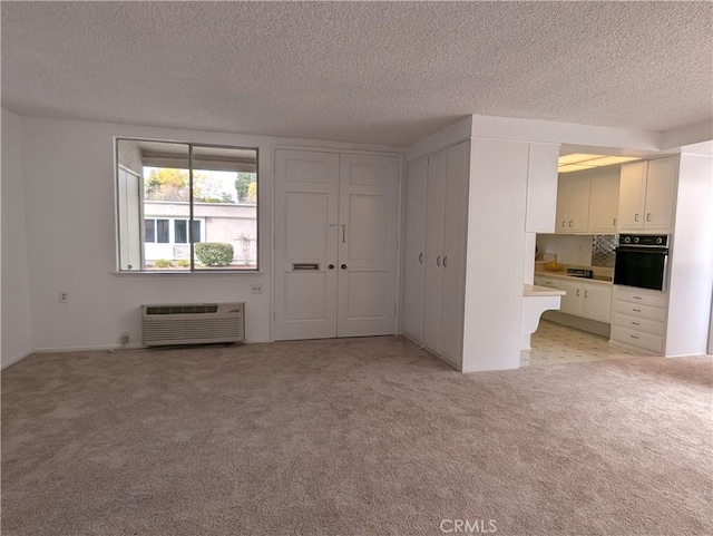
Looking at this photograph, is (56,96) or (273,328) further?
(273,328)

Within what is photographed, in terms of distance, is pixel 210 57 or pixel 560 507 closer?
pixel 560 507

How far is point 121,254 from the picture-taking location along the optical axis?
14.7 feet

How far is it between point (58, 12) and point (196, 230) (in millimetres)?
2777

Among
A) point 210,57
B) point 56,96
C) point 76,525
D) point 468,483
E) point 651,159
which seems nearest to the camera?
point 76,525

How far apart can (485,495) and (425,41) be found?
99.0 inches

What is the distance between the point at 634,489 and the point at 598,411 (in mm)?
1037

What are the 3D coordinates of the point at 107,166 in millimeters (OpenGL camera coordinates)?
(-2716, 1106, -4293)

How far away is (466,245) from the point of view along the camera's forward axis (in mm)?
3816

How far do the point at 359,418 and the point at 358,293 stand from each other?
7.99 ft

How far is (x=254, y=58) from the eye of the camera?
255 centimetres

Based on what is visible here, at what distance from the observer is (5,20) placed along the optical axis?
6.98 feet

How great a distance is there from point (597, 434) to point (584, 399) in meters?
0.64

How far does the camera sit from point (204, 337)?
4.50 m

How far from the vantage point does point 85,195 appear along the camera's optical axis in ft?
14.0

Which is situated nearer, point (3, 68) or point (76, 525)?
point (76, 525)

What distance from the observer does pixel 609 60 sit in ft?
8.18

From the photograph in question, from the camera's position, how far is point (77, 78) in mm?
2957

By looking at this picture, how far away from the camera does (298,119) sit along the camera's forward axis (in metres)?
3.95

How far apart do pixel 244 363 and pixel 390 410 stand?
5.76ft

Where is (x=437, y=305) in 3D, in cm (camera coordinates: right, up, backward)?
(90, -42, -440)

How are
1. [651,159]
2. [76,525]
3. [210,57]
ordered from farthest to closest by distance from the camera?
1. [651,159]
2. [210,57]
3. [76,525]

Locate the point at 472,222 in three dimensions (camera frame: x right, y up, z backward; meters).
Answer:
(1.13, 0.44, -3.80)
